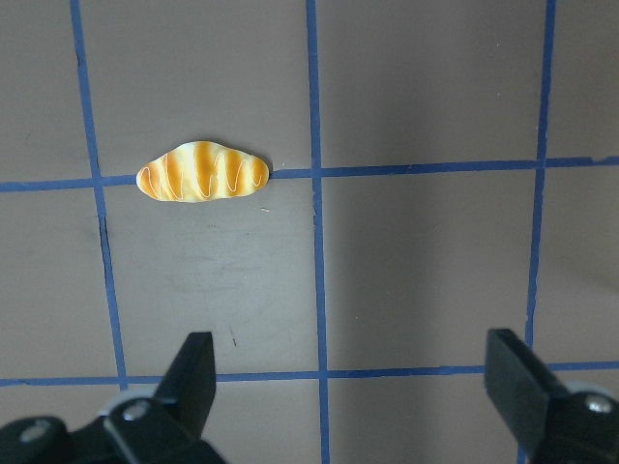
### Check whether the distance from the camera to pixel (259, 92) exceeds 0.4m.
yes

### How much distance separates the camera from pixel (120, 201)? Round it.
~0.50m

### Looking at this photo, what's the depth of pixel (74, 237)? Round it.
~0.51m

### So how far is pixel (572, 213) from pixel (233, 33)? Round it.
~0.41m

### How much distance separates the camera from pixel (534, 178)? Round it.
~0.49m

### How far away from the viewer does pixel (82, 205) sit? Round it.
~0.50m

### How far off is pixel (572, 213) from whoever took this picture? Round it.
~0.49m

